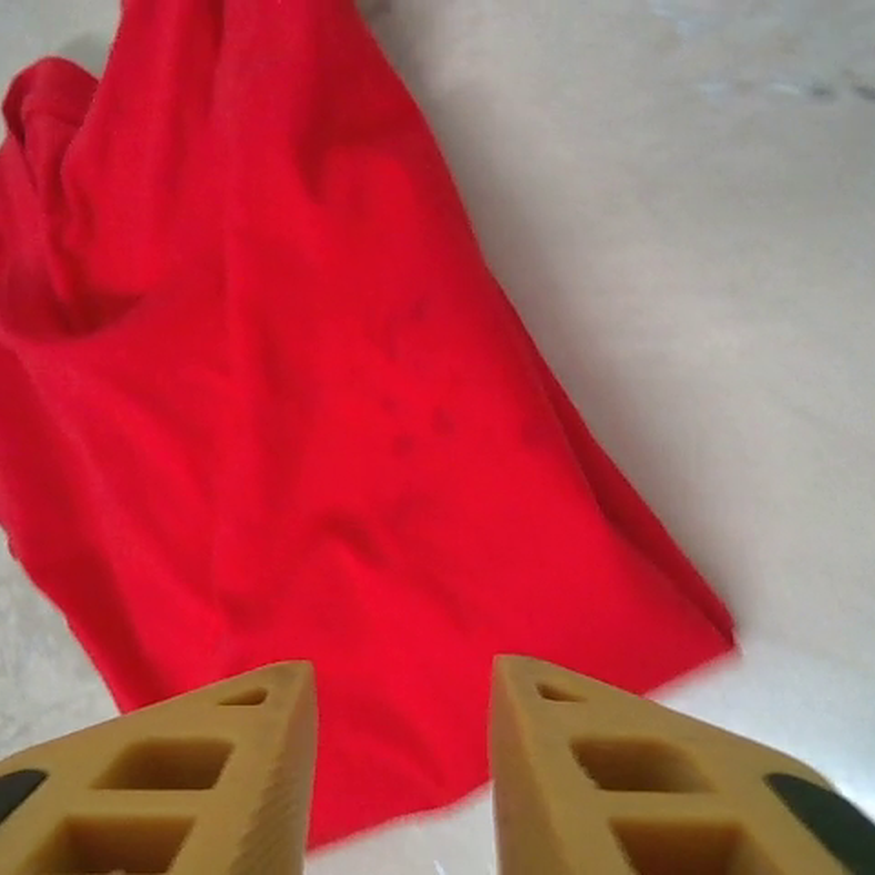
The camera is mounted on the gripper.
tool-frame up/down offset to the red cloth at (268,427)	26 mm down
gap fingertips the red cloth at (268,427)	139 mm
